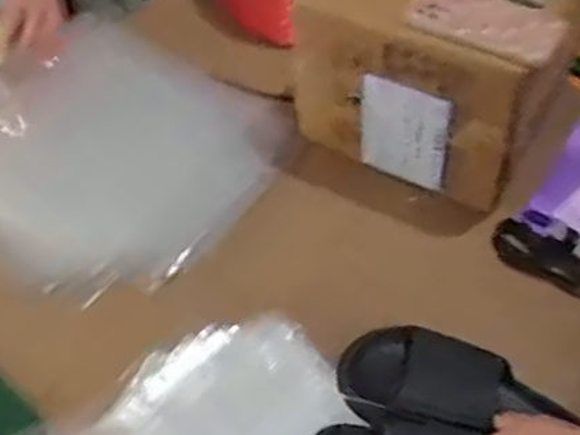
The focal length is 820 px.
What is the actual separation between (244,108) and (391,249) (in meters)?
0.26

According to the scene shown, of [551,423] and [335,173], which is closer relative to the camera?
[551,423]

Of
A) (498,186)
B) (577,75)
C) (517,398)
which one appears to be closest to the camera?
(517,398)

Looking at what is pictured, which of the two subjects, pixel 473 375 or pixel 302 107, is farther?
pixel 302 107

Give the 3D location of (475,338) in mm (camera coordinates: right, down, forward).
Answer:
(220, 143, 962)

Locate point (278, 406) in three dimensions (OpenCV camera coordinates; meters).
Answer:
(-0.012, 0.195, 0.844)

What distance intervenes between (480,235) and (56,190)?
50.1 cm

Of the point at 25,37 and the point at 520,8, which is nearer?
the point at 520,8

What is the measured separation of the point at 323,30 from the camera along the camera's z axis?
3.068 ft

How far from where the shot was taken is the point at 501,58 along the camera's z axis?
83.0cm

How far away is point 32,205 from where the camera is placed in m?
0.99

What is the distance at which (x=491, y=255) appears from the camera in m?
0.94

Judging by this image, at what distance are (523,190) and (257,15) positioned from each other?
18.64 inches

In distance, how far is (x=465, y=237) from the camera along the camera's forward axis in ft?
3.17

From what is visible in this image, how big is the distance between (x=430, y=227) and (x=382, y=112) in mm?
194

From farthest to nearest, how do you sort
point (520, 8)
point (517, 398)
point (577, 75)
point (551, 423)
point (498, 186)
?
point (577, 75)
point (498, 186)
point (520, 8)
point (517, 398)
point (551, 423)

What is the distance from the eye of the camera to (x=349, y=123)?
101.3 centimetres

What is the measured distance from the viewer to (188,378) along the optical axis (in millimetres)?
856

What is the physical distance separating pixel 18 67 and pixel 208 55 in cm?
27.2

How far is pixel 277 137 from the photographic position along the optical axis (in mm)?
1061

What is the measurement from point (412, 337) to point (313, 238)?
0.28 m

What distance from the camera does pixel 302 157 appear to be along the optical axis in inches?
41.89

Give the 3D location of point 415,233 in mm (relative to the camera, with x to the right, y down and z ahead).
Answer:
(150, 19, 982)
